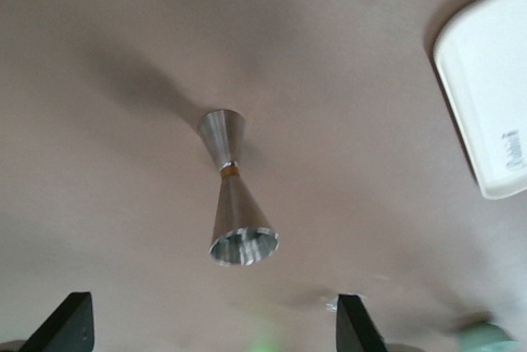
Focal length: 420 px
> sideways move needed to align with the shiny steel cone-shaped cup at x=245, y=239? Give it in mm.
Right by 13 mm.
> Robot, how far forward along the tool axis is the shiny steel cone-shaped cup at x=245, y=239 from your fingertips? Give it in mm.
125 mm.
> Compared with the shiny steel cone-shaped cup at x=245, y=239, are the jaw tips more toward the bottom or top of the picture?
Bottom.
